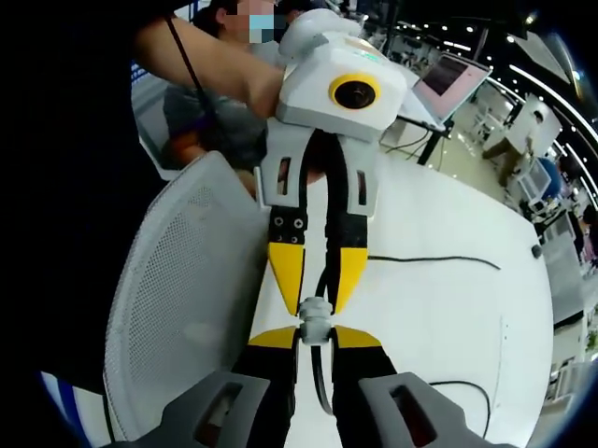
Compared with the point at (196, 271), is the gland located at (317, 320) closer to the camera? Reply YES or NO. YES.
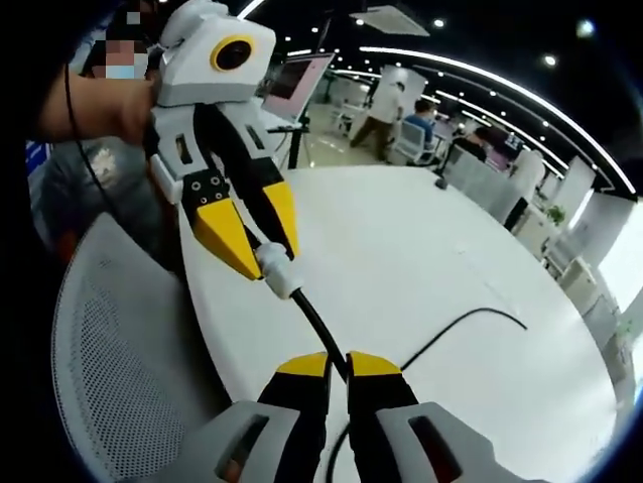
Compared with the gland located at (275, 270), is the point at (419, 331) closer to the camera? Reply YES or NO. NO.
